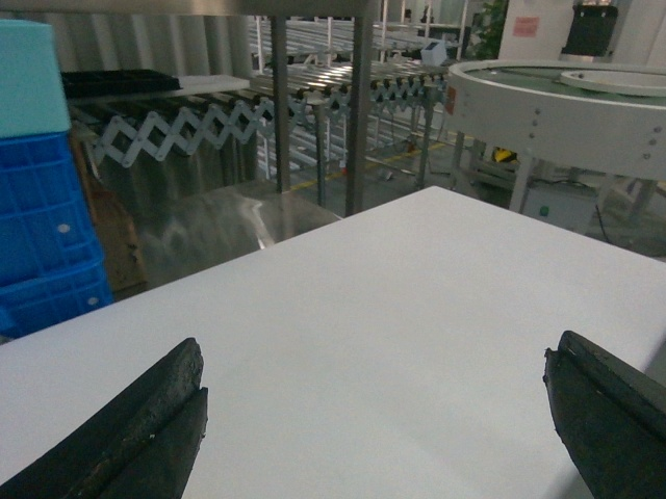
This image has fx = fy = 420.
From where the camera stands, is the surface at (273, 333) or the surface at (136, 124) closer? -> The surface at (273, 333).
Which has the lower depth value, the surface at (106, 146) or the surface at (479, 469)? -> The surface at (479, 469).
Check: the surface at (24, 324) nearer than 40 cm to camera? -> No.
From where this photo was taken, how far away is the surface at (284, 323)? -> Around 54.3 cm.
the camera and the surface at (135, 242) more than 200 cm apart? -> No.
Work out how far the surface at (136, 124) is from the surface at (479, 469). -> Around 147.5 cm.
